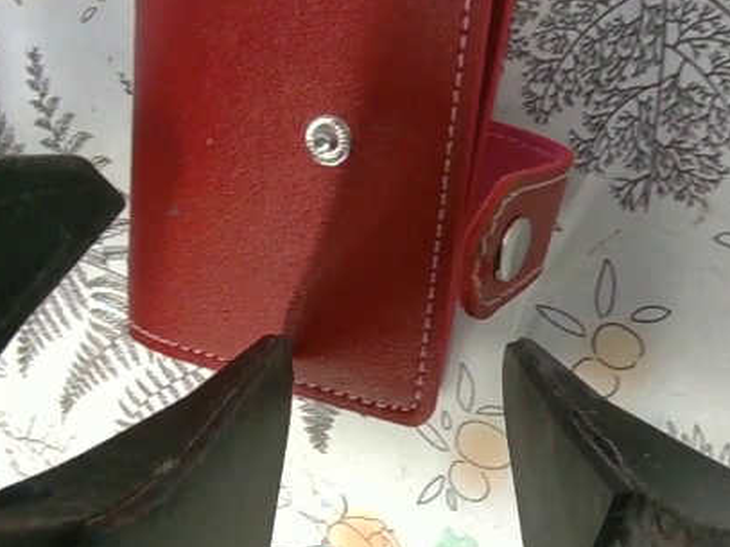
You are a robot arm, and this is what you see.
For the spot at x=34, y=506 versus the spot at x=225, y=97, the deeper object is the spot at x=225, y=97.
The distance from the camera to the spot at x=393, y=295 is 14.0cm.
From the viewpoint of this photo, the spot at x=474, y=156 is 13.1cm away.
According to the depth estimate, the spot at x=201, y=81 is 14.4cm from the camera.
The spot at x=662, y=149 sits 13.1cm from the camera.
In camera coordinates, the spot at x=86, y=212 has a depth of 13.3cm.
